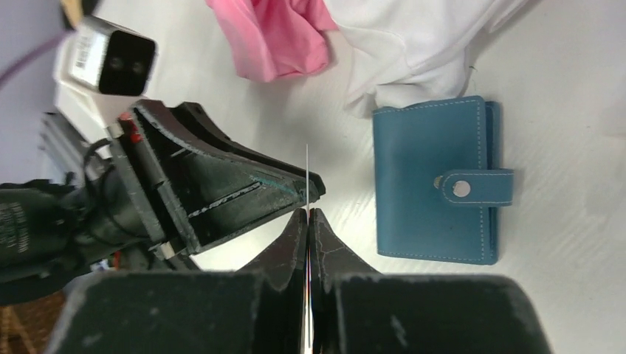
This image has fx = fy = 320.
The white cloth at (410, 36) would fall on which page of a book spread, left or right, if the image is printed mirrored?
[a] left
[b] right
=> [a]
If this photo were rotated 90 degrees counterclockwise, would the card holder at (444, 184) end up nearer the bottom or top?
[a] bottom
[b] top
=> [b]
